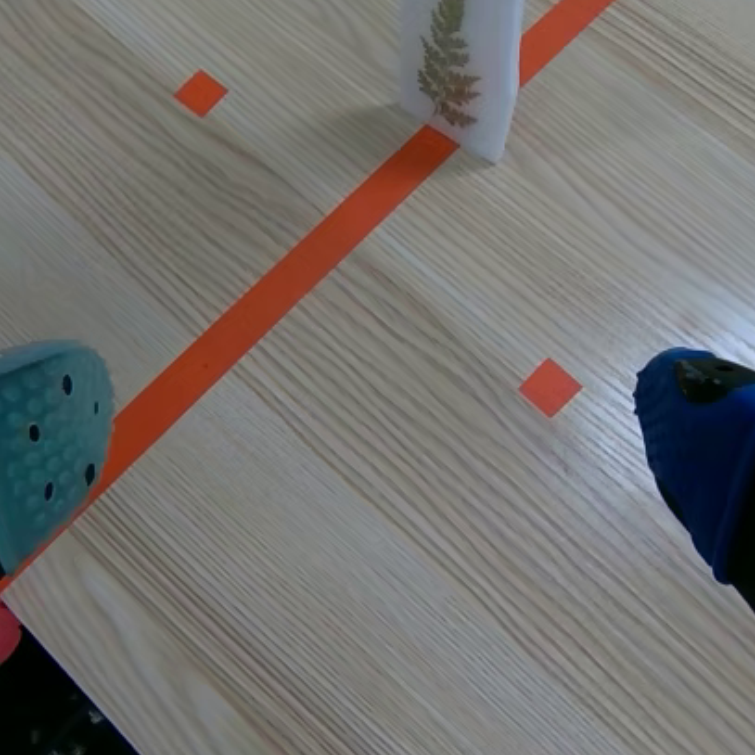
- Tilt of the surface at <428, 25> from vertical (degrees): 1
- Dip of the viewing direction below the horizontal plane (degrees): 74
